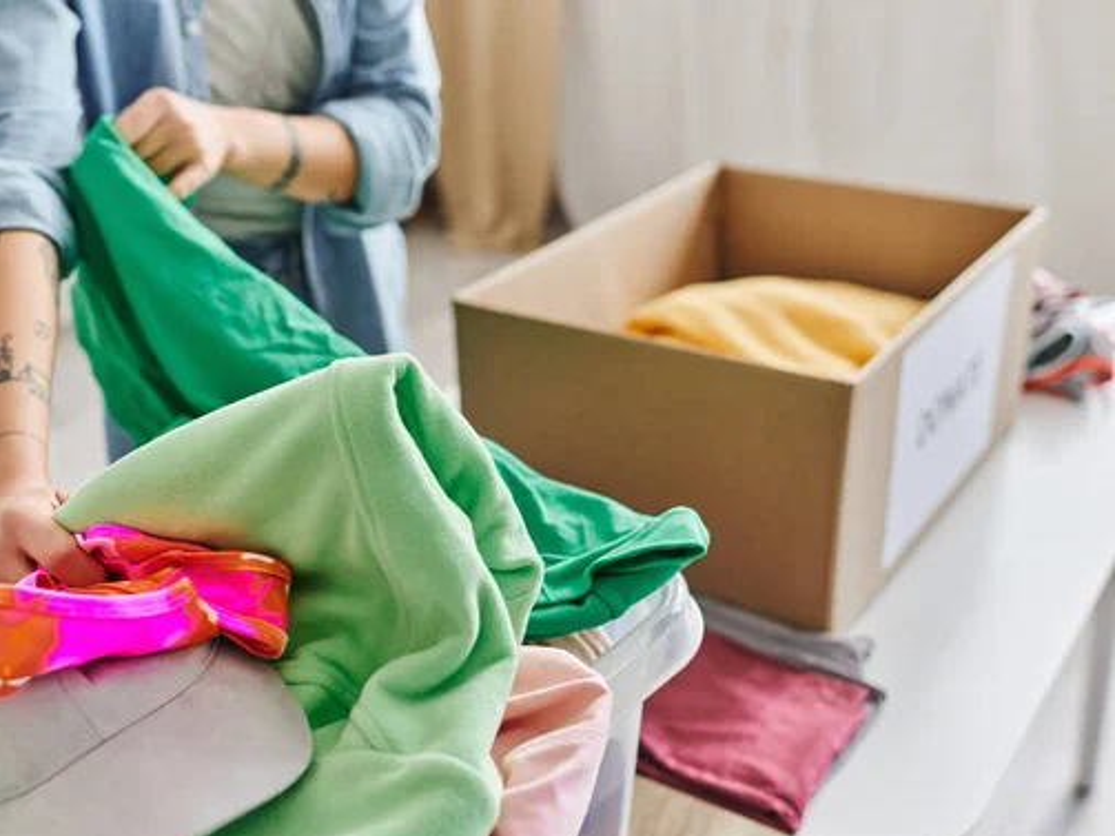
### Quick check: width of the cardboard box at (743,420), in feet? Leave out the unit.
1.4

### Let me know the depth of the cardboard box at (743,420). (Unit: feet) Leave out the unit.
6.1

